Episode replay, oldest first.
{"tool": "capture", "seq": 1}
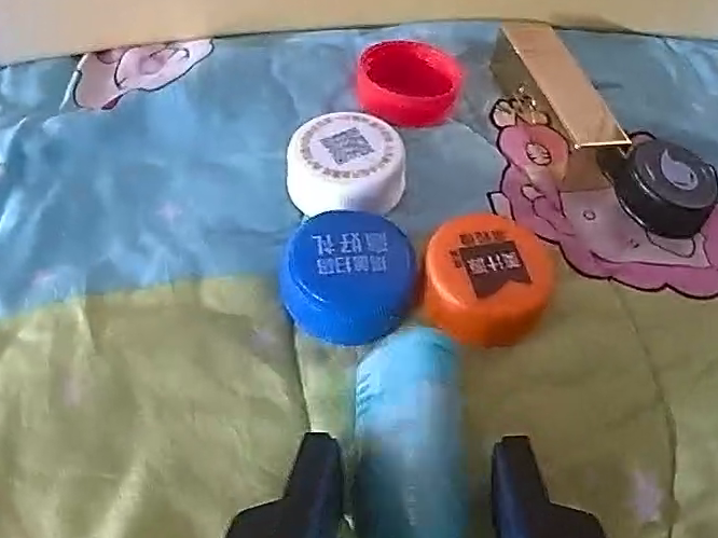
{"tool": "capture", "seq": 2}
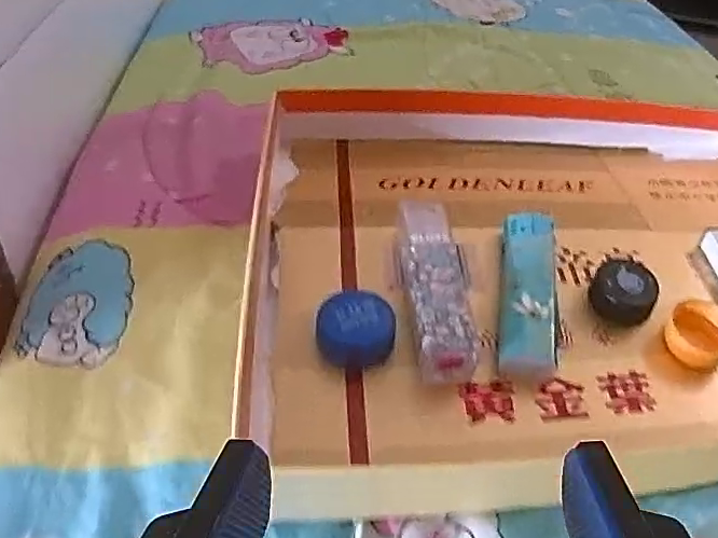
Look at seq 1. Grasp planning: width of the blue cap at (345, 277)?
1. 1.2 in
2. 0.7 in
1

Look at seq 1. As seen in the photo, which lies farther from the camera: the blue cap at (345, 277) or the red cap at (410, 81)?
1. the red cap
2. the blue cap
1

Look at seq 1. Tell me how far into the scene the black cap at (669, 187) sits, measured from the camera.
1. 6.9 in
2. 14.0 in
1

